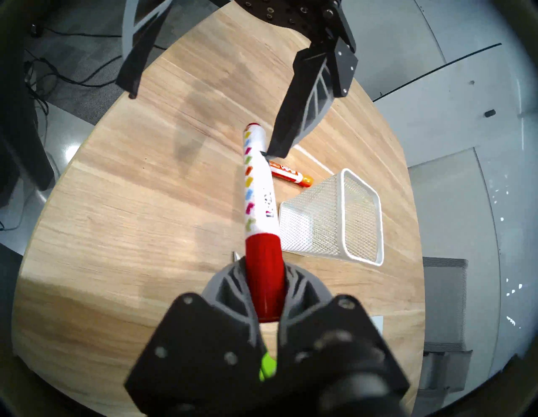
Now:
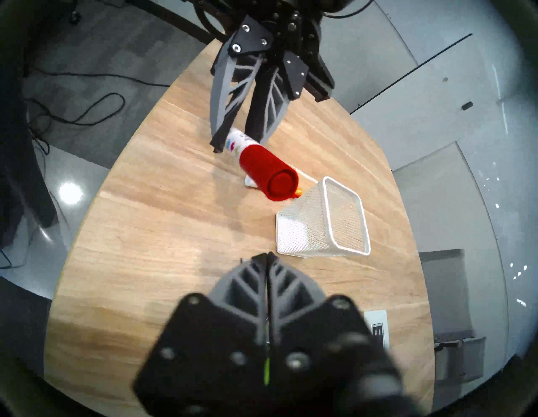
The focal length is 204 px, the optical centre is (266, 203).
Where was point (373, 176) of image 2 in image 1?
[390, 172]
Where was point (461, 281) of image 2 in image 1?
[460, 292]
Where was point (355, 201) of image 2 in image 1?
[373, 201]
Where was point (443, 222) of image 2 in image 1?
[449, 227]
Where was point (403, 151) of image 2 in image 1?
[420, 148]
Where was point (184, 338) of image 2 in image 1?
on the gripper
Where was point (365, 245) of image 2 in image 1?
[378, 254]
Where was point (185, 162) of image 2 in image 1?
[179, 132]
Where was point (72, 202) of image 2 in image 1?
hidden
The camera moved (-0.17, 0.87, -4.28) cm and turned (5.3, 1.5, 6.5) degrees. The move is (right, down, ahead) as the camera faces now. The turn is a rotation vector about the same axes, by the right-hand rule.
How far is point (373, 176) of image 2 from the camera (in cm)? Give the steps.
Same point in image 1: (390, 172)
Lens distortion: too large to triangulate
Estimated depth ~ 75.2 cm
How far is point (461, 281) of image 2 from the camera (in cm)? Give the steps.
Same point in image 1: (460, 292)
Lens distortion: too large to triangulate
Estimated depth ~ 79.7 cm
